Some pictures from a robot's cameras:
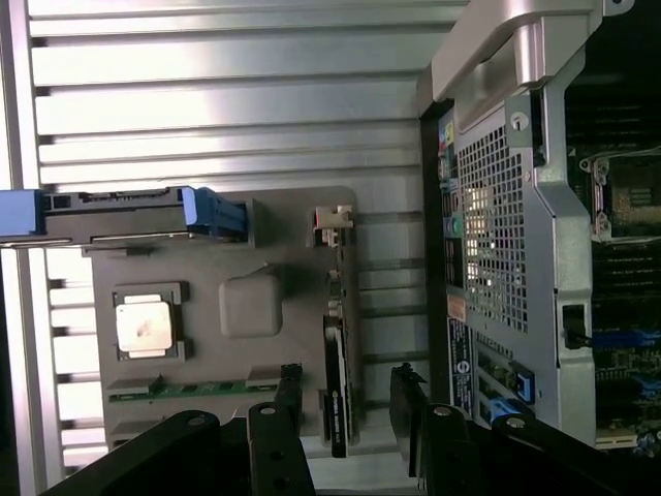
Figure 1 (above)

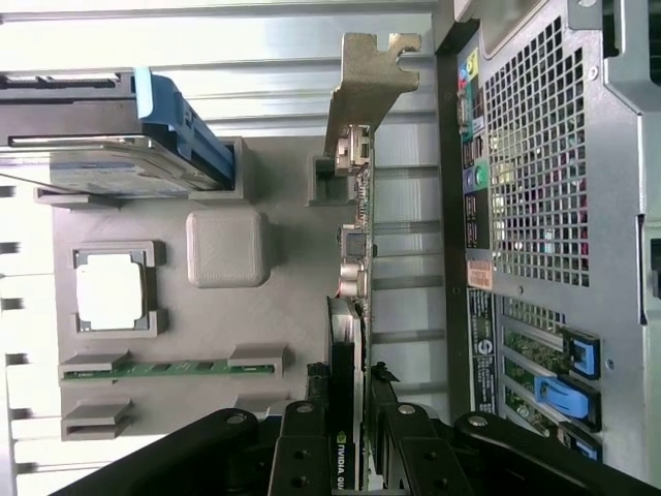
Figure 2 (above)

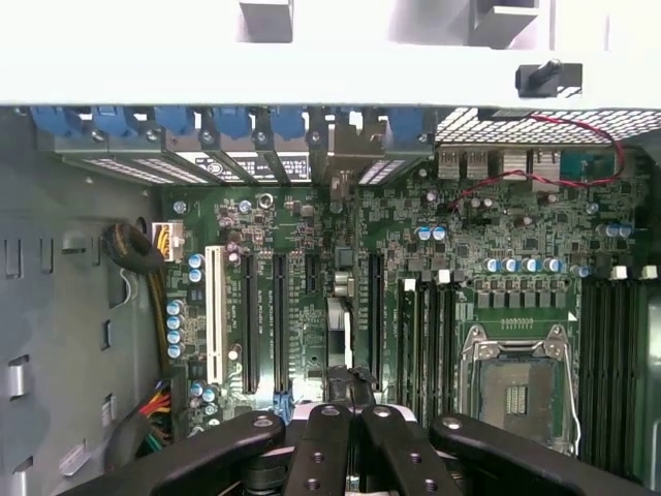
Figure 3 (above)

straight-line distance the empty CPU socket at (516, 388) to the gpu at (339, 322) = 128 mm.
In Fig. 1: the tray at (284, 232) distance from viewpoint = 337 mm.
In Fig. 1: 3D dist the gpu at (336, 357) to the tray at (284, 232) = 119 mm.
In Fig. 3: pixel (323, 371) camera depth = 264 mm.
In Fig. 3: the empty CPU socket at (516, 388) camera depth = 270 mm.
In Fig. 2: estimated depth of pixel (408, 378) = 300 mm.
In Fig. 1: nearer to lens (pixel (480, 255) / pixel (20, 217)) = Pixel (20, 217).
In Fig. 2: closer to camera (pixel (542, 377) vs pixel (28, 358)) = Pixel (542, 377).
